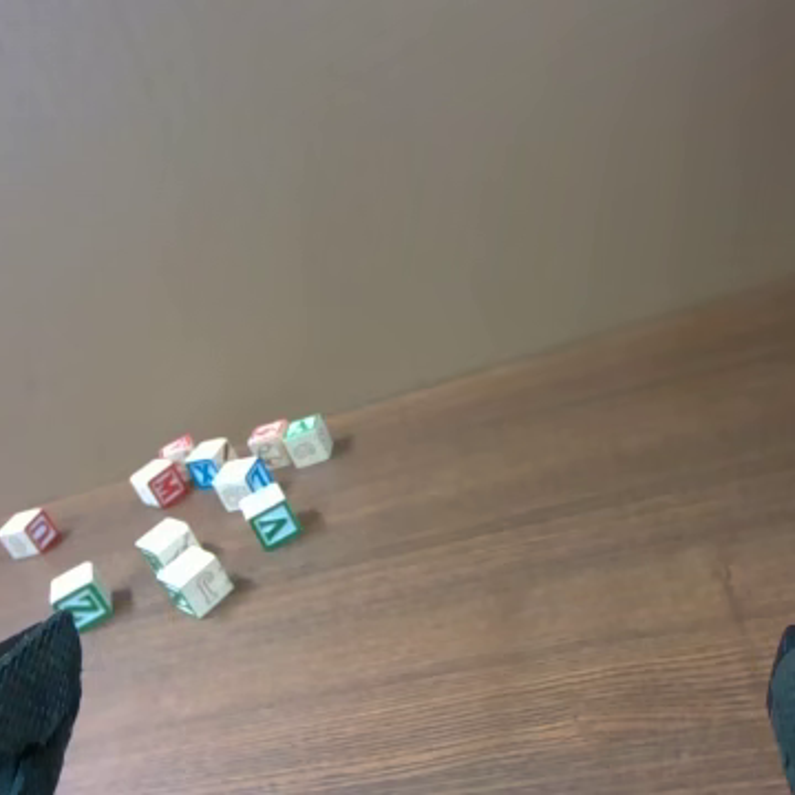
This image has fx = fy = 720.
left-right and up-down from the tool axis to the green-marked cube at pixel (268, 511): left 113 mm, down 210 mm
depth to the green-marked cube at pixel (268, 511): 500 mm
